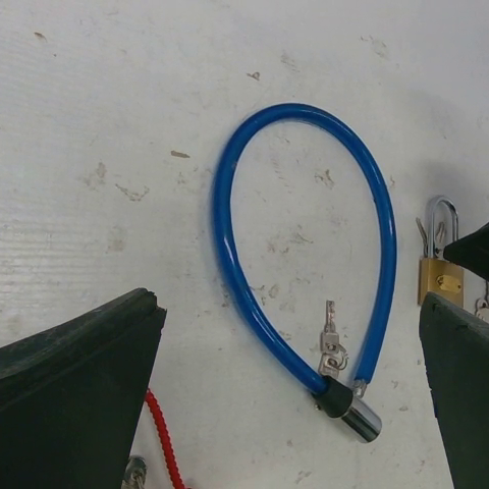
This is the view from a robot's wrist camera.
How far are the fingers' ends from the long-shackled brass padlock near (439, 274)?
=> ~30.0 centimeters
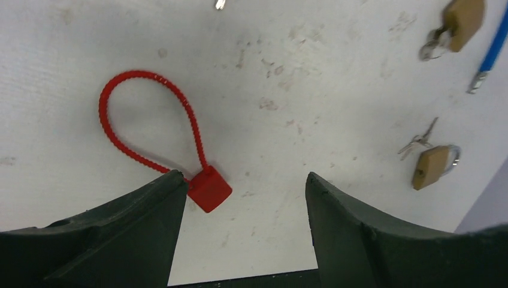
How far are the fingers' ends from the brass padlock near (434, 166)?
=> ~38.4 centimeters
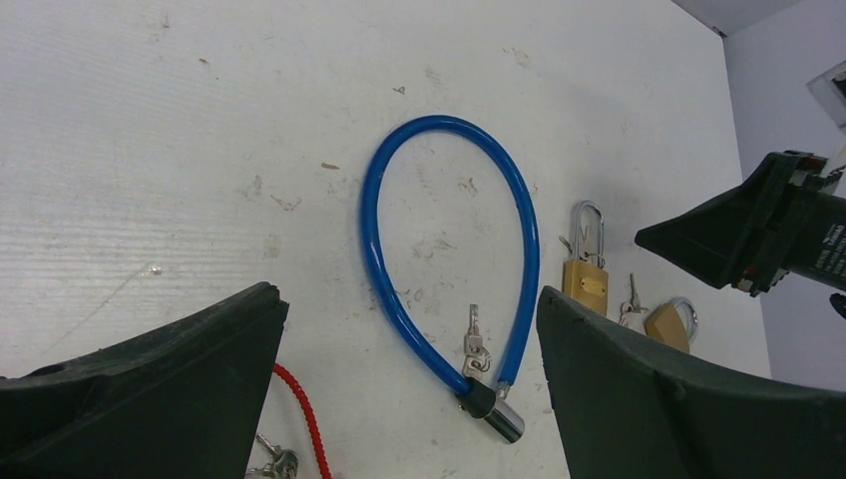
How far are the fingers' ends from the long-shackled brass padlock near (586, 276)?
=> ~31.1 centimeters
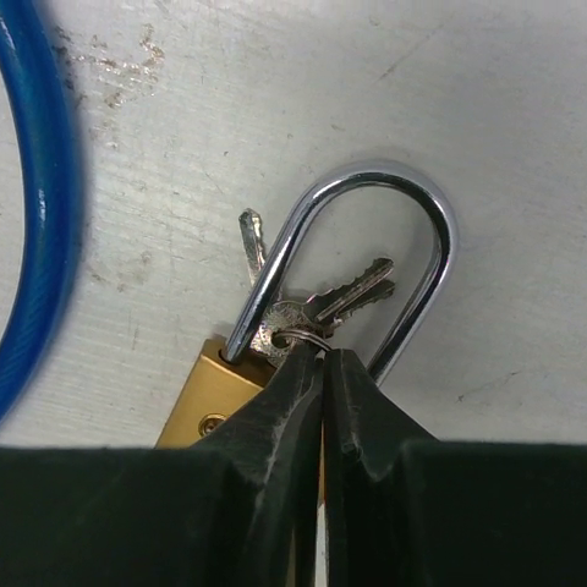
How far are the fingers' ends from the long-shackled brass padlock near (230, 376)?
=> ~2.8 centimeters
